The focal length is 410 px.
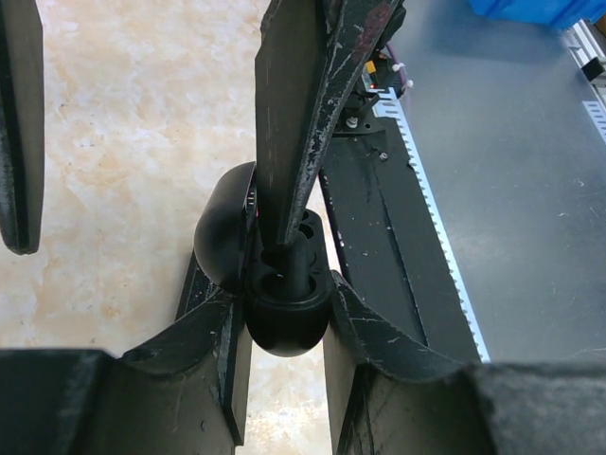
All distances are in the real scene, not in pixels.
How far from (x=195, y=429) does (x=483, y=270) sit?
0.45m

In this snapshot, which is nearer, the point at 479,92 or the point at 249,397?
the point at 249,397

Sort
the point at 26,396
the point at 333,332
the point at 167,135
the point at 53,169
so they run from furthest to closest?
1. the point at 167,135
2. the point at 53,169
3. the point at 333,332
4. the point at 26,396

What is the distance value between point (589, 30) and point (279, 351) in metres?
0.91

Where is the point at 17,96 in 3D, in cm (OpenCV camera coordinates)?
(-5.4, -2.5, 7.4)

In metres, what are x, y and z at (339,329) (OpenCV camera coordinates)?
(0.008, 0.023, 0.091)

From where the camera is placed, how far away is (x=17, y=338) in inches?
11.46

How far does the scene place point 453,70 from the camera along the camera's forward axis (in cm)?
58.6

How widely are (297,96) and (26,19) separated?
0.196 feet

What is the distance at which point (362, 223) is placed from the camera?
429 mm

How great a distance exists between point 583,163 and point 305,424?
52.9 centimetres

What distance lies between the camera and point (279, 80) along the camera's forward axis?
10.5 cm

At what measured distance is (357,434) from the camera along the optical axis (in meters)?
0.07

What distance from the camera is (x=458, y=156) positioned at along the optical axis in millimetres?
514

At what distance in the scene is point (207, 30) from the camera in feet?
1.57

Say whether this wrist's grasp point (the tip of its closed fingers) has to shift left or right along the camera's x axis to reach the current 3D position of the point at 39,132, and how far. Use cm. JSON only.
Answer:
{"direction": "left", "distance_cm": 5.5}

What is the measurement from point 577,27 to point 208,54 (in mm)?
681

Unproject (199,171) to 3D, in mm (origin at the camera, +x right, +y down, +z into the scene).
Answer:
(-102, -55, 398)

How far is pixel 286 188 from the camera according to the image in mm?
99

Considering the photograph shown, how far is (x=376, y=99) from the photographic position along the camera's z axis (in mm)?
465

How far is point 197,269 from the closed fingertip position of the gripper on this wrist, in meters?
0.20

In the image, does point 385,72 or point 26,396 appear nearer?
point 26,396

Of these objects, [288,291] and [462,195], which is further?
[462,195]

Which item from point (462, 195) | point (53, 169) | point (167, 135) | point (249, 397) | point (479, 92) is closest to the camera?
point (249, 397)

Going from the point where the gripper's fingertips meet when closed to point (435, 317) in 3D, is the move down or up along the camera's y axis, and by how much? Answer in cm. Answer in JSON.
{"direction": "down", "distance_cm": 6.8}

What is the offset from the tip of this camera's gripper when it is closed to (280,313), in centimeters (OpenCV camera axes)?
(0.1, 0.2, -4.7)

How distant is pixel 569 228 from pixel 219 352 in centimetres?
56.3
